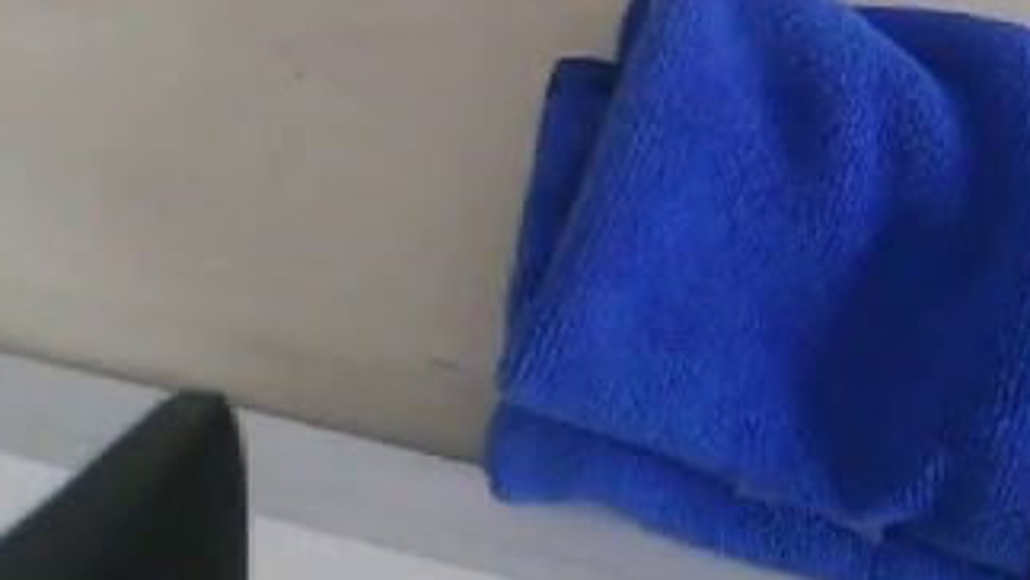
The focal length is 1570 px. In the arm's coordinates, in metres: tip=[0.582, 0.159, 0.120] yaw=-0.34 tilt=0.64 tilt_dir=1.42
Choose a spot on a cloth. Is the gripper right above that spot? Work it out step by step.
Cloth: at (837, 243)
Spot straight below the gripper: (736, 508)
Offset right in the picture: about 0.014 m
Offset up in the picture: about 0.035 m
Picture right, in the arm's axes = (cos(yaw), sin(yaw)) = (cos(-0.34), sin(-0.34)) = (0.943, -0.333)
Picture up, in the arm's axes = (-sin(yaw), cos(yaw)) = (0.333, 0.943)
Move = offset right * picture right + offset up * picture up = 0.014 * (0.943, -0.333) + 0.035 * (0.333, 0.943) = (0.025, 0.028) m
Target = tip + move = (0.582, 0.159) + (0.025, 0.028) = (0.607, 0.187) m
Distance to move = sqrt(0.025^2 + 0.028^2) = 0.038 m
Lined up (within 0.02 m)? 0.038 >= 0.02, so no
